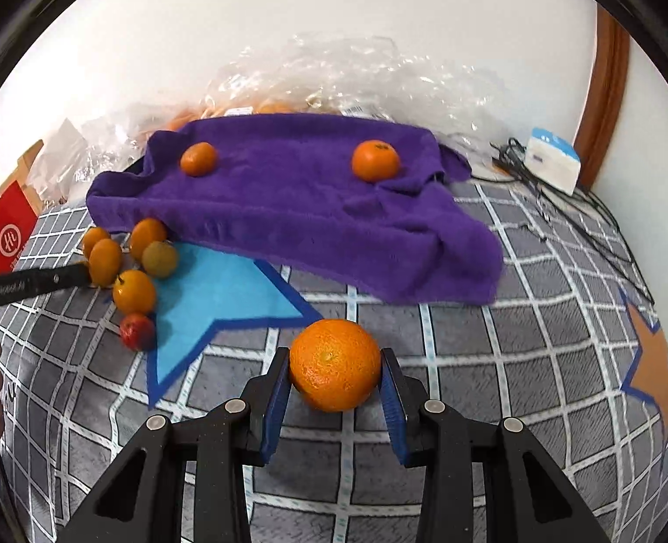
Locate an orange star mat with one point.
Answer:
(655, 374)

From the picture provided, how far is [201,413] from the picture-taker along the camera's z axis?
0.108 meters

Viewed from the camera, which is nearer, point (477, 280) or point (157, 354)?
point (157, 354)

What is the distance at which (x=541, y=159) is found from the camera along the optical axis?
10.67 inches

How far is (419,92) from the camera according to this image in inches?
12.34

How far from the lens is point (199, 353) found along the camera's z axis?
5.22 inches

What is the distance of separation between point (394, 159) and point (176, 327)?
211 millimetres

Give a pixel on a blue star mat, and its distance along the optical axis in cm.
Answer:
[225,291], 16.1 cm

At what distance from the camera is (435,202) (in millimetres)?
167

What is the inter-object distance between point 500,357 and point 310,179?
20.8cm

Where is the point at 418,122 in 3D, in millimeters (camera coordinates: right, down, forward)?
(116, -209, 321)

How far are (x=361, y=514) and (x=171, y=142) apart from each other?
0.411m

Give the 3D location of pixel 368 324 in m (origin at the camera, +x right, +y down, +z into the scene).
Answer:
(0.019, 0.029, 0.145)

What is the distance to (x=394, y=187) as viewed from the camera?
0.207 meters

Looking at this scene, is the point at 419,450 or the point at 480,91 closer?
the point at 419,450

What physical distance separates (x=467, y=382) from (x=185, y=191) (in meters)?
0.284

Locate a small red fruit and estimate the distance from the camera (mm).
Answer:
[137, 331], 124 mm

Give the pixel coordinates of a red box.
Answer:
[7,238]

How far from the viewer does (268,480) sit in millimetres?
89

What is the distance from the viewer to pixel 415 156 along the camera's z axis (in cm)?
24.4

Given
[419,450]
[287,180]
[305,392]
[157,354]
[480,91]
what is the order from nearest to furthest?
[419,450] < [305,392] < [157,354] < [287,180] < [480,91]
